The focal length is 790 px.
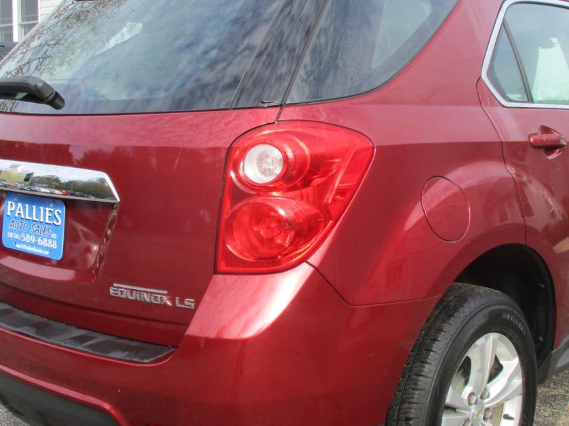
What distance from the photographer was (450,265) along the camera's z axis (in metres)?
2.16

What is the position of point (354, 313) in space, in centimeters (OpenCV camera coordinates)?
(17, 25, 194)

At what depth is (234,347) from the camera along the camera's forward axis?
72.8 inches

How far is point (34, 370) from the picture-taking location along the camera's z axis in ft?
7.18

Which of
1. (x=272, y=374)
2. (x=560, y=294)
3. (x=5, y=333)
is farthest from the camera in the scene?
(x=560, y=294)

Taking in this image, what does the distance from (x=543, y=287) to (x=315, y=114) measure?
4.01ft

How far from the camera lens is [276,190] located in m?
1.91

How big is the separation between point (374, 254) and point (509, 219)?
2.01 ft

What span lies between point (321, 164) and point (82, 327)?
823mm

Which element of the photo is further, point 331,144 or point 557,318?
point 557,318

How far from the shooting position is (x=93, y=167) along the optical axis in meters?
2.15

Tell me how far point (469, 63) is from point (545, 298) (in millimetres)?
886

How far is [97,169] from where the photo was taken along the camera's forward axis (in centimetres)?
214

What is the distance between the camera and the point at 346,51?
7.01ft

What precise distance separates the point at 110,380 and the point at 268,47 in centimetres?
94

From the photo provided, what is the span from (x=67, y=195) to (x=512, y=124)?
4.57 ft

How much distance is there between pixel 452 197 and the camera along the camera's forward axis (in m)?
2.19

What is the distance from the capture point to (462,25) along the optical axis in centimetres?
250

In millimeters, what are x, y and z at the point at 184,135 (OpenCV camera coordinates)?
(-252, -198, 2026)

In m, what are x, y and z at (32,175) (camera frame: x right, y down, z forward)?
(-0.71, -0.11, 2.29)

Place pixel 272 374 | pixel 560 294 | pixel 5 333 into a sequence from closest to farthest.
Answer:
pixel 272 374 → pixel 5 333 → pixel 560 294

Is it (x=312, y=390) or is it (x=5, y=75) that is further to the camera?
(x=5, y=75)
